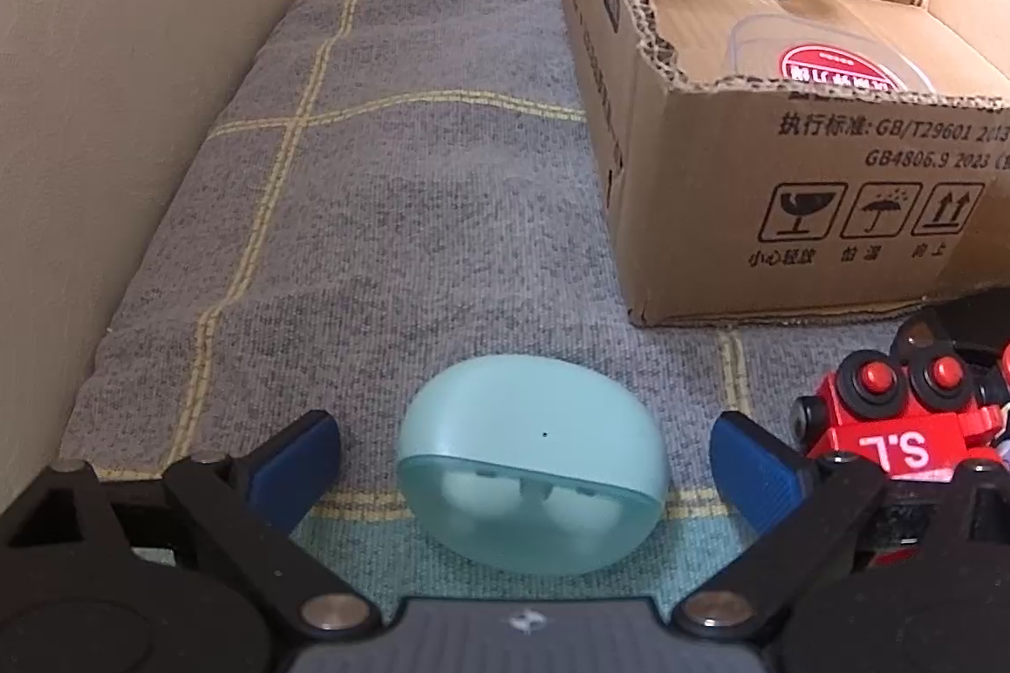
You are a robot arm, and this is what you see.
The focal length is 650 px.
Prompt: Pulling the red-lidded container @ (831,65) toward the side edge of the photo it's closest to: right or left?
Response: right

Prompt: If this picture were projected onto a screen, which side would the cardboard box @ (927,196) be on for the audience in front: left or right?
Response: right

